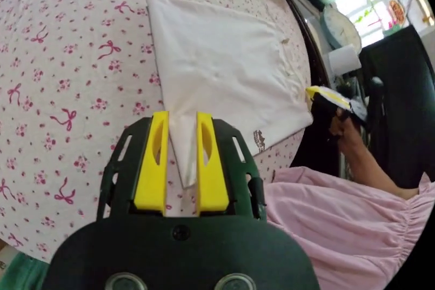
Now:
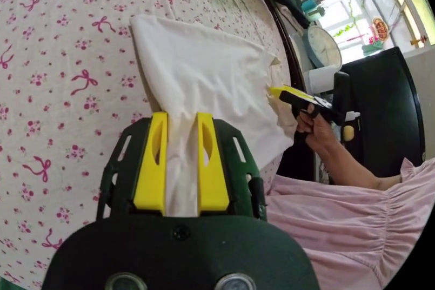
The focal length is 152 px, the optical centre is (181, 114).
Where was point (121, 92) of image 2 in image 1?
[140, 56]
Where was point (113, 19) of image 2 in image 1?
[132, 3]
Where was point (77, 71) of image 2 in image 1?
[103, 42]
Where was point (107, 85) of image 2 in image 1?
[129, 51]
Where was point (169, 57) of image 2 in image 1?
[182, 30]
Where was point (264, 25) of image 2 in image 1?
[277, 7]
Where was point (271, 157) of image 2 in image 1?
[290, 131]
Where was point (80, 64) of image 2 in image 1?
[105, 36]
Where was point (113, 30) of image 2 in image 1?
[132, 11]
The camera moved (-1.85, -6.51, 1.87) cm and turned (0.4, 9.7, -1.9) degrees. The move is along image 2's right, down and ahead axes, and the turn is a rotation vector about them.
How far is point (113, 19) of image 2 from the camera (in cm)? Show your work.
In image 1: (132, 3)
Lens distortion: too large to triangulate
Estimated depth ≈ 21.0 cm
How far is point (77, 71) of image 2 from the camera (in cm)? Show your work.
In image 1: (103, 42)
Lens distortion: too large to triangulate
Estimated depth ≈ 17.4 cm
